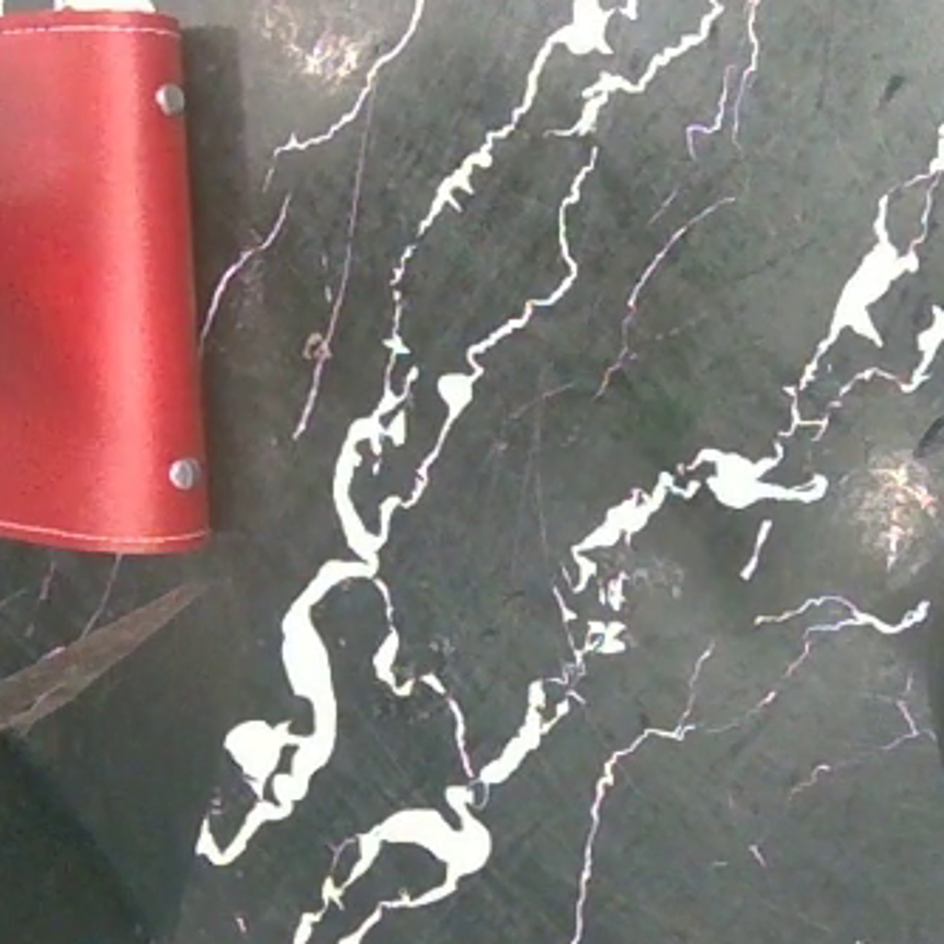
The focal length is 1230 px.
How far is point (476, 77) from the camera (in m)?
0.216
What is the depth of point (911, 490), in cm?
19.7
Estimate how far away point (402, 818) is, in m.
0.251
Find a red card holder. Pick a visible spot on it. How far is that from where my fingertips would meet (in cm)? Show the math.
Where the fingertips would meet: pixel (580, 608), depth ≈ 14.9 cm
Red card holder: pixel (24, 100), depth ≈ 23.2 cm
Forward = object depth - fingertip depth = 23.2 - 14.9 = 8.3 cm
Right of the fingertips ≈ -10.7 cm
Down from the fingertips ≈ -8.6 cm
Distance = √(forward² + right² + down²) = √(8.3² + (-10.7)² + (-8.6)²) = 16.0 cm
